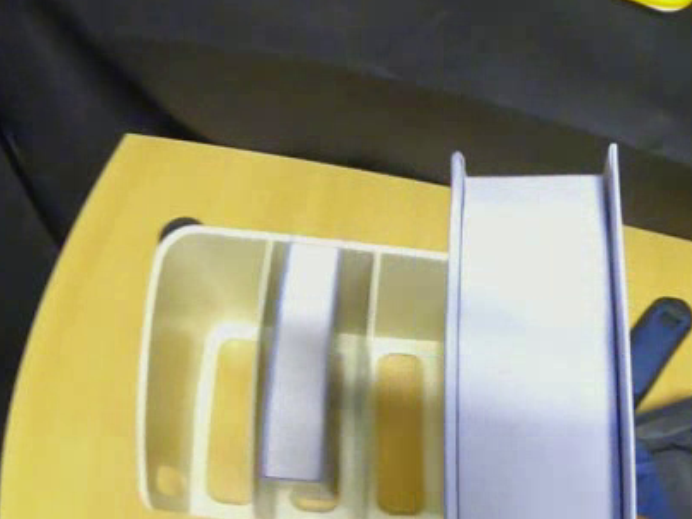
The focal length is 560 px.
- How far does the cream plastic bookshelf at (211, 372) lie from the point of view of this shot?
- Around 20.9 inches.
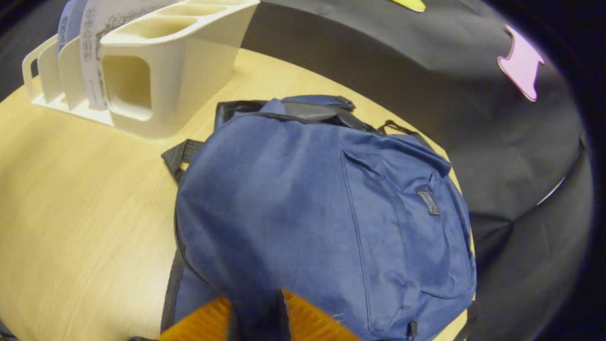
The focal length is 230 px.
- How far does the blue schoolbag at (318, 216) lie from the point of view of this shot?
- Around 7.3 inches.
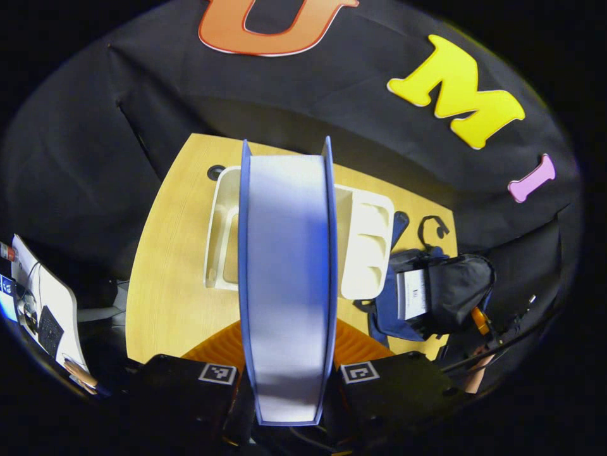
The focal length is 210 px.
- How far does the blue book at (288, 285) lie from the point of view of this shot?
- Around 3.5 inches.
